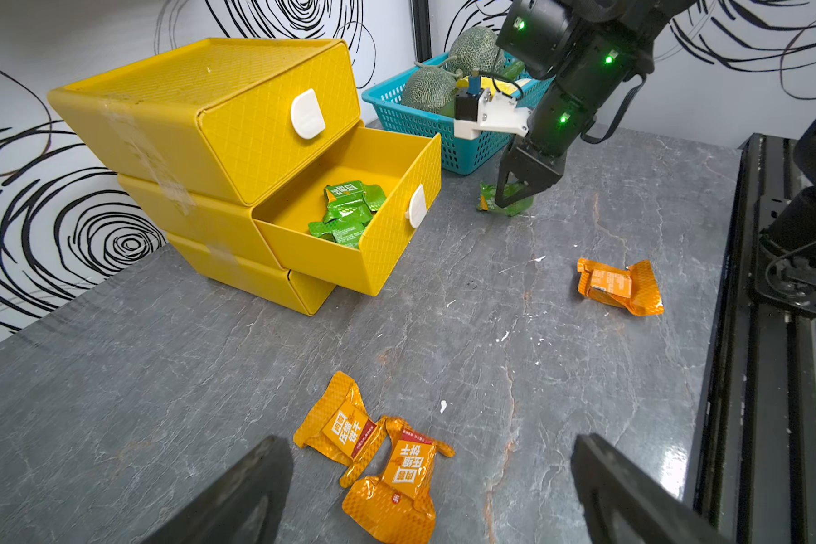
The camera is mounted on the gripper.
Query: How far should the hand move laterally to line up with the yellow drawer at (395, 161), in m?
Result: left: 0.045 metres
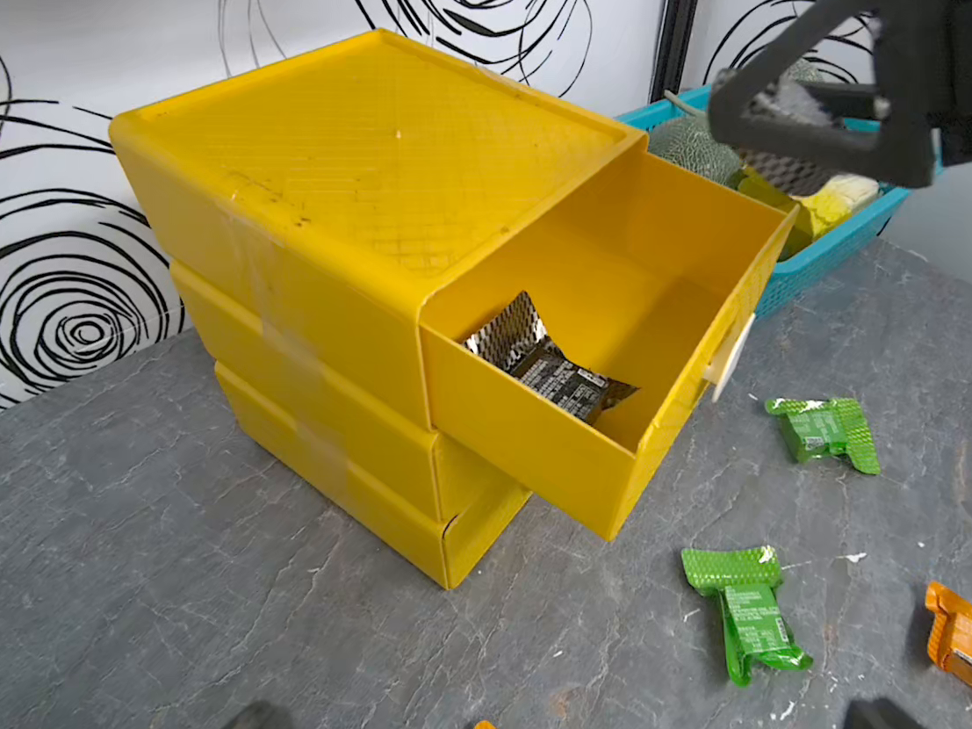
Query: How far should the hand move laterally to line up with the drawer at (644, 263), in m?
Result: right: 0.050 metres
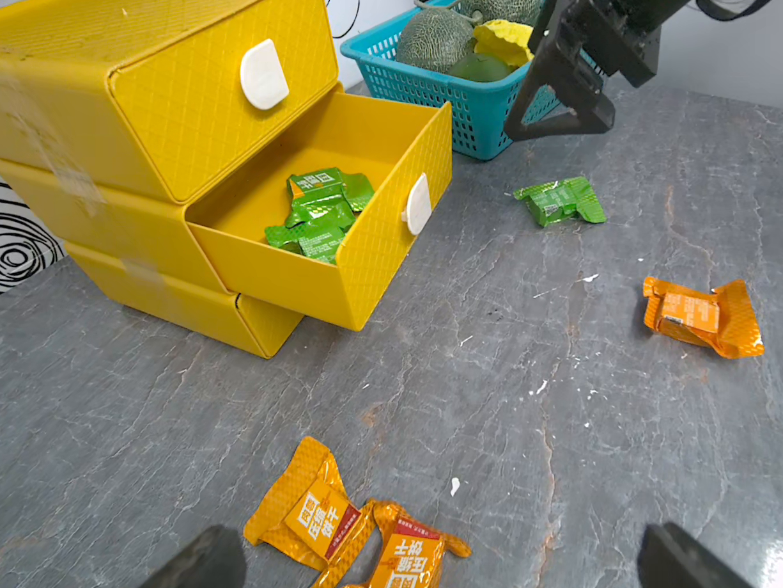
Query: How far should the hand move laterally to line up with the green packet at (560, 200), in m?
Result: right: 0.130 metres
